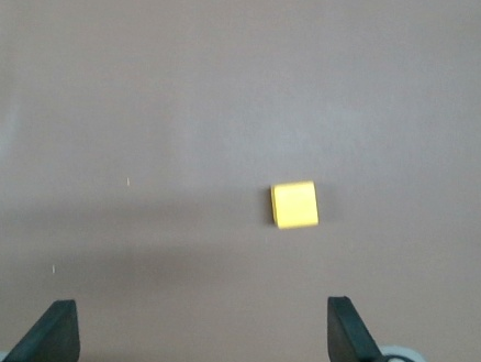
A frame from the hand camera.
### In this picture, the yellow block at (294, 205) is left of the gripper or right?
To reach the yellow block at (294, 205), the hand has to go right.

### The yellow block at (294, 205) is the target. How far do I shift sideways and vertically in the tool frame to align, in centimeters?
Aligning the claw with the yellow block at (294, 205) in the end effector's frame takes 9.2 cm to the right and 4.8 cm down.

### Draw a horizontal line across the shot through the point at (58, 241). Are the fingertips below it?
Yes.

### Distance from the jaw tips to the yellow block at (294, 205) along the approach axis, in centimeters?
Along the tool axis, the yellow block at (294, 205) sits beyond the tool tip by 35.6 cm.

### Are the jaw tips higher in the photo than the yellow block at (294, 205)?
No.

